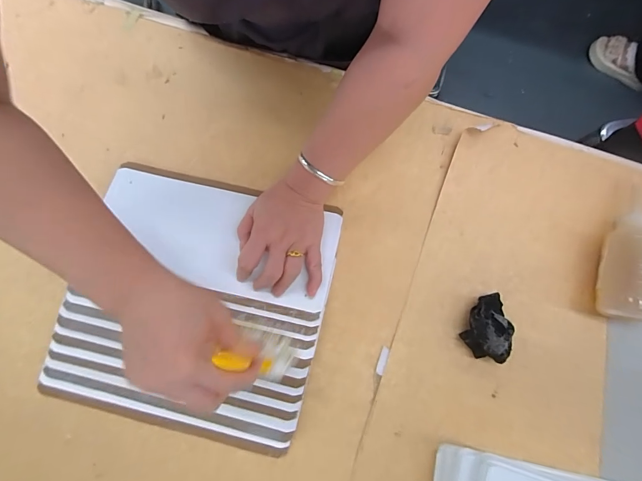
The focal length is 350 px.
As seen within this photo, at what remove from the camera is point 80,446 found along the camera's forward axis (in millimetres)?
401

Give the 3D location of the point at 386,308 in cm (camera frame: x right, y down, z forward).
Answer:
(7.8, 8.0, 40.9)

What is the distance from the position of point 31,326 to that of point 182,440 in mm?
220

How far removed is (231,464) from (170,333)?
0.219 metres

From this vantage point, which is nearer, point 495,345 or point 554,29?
point 495,345

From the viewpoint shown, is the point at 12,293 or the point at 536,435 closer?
the point at 536,435

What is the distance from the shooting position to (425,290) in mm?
411

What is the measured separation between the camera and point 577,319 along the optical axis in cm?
39.0

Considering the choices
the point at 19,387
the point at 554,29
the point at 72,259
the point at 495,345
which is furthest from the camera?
the point at 554,29

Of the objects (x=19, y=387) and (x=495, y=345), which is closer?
(x=495, y=345)

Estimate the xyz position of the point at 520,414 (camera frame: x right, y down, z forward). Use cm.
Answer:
(22.1, 19.1, 38.2)

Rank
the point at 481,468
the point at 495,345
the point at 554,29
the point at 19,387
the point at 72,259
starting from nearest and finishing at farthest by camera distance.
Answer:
the point at 72,259
the point at 481,468
the point at 495,345
the point at 19,387
the point at 554,29

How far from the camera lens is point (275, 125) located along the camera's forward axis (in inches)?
17.93

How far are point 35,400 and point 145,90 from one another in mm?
396

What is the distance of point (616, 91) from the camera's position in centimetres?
124.4

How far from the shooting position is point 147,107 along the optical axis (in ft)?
1.540

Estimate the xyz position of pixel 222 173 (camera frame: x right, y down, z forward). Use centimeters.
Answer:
(-12.4, -8.6, 44.5)

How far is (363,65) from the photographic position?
0.984 feet

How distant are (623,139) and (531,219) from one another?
0.390 metres

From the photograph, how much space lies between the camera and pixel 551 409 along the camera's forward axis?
1.246 ft

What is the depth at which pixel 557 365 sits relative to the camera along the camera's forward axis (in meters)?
0.385

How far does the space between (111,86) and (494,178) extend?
52.3 cm

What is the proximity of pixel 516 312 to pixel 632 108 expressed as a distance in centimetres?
136.7
